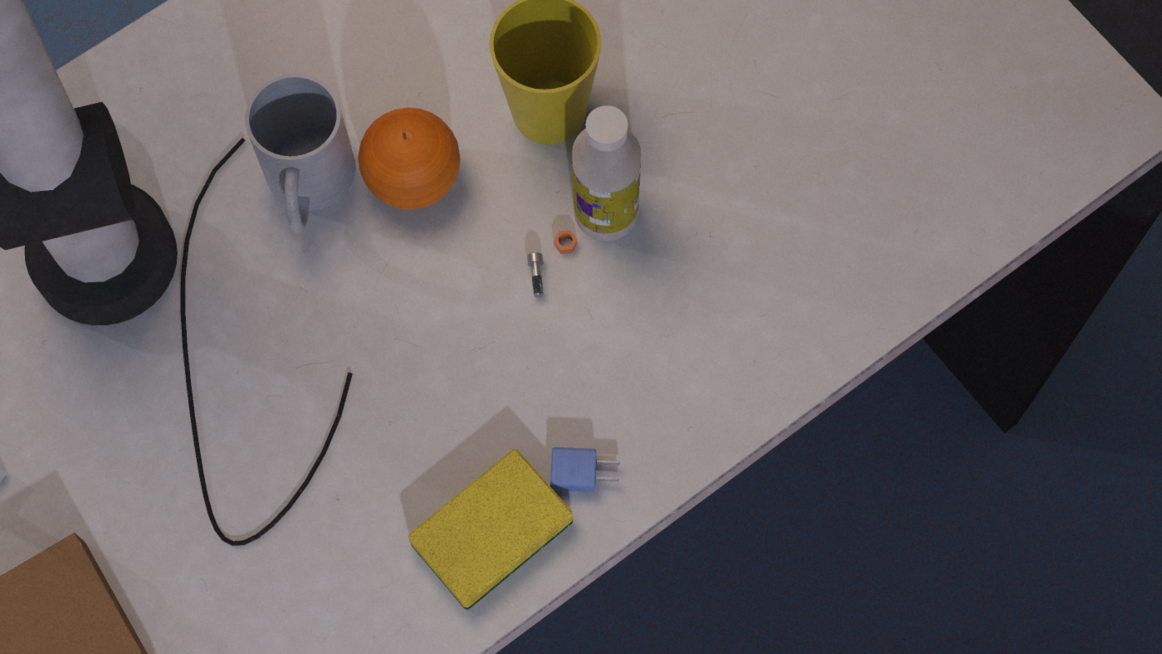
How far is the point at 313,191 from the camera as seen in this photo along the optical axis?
1.484 metres

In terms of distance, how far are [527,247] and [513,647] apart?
31.94 inches

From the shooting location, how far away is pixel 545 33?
58.78 inches

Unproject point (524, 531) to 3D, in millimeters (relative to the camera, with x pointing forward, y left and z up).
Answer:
(1400, 41, -149)

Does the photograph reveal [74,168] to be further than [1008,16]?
No

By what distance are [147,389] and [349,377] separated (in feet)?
0.508

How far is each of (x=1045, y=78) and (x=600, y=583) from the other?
2.960ft

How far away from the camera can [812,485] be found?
2.255 m

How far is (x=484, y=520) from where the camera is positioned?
4.604 feet

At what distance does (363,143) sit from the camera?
58.10 inches

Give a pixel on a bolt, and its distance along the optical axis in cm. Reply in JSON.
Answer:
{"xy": [536, 273], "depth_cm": 148.5}

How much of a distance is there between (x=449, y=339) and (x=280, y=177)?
0.178 metres

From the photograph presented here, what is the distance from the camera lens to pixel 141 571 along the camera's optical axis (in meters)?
1.417

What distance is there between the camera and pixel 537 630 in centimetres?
219.9

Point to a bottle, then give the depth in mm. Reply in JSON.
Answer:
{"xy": [606, 175], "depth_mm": 1399}

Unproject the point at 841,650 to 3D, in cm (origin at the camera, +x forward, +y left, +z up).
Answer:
(218.8, -29.6, -36.7)

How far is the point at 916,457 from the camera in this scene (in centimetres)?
226.6

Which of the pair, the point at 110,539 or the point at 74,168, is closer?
the point at 74,168

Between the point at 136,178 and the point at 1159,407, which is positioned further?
the point at 1159,407
